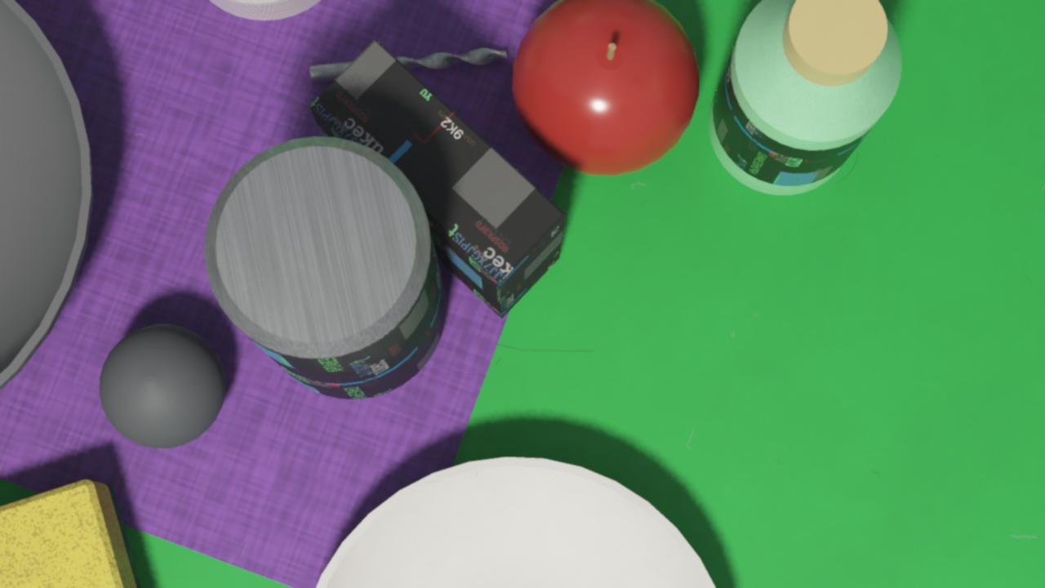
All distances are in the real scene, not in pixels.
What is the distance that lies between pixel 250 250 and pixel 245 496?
13.9 cm

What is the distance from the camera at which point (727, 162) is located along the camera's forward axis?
0.616m

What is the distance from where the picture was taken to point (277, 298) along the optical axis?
0.489 meters

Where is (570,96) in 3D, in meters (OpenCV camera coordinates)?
(0.016, -0.066, 0.567)

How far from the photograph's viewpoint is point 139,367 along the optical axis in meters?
0.565

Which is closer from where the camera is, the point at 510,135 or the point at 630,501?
the point at 630,501

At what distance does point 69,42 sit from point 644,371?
24.4 centimetres

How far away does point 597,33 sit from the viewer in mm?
567

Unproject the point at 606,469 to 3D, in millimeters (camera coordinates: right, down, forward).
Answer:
(30, 63, 604)

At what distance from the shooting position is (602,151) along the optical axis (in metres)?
0.575

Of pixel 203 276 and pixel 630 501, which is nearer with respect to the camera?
pixel 630 501

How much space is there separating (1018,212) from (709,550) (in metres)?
0.168

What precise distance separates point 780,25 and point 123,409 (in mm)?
249

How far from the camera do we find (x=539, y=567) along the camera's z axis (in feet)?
1.944

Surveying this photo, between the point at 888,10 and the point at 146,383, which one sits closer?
the point at 146,383

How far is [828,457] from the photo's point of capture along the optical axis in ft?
1.986

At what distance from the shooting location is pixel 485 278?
21.80 inches
